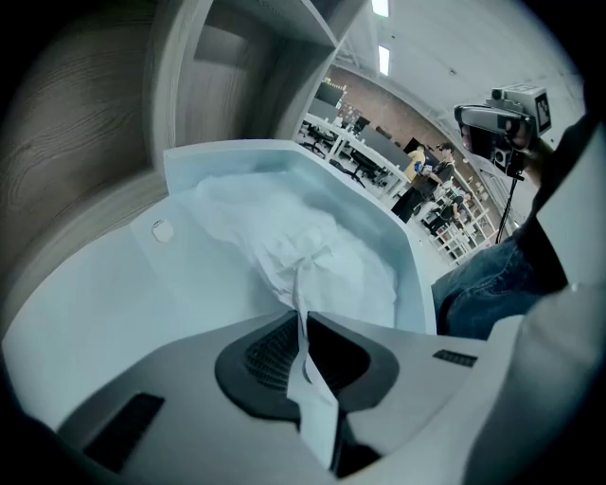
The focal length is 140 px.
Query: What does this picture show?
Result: A gripper holds a thin white material over a pale blue container beside wooden shelving, with people and desks in an office-like room behind.
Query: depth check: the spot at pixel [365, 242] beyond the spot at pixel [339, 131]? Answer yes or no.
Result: no
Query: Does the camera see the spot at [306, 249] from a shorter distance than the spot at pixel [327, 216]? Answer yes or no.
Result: yes
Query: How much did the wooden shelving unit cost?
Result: The photo doesn't show its price, so I can't tell.
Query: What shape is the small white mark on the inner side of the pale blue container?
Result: Round
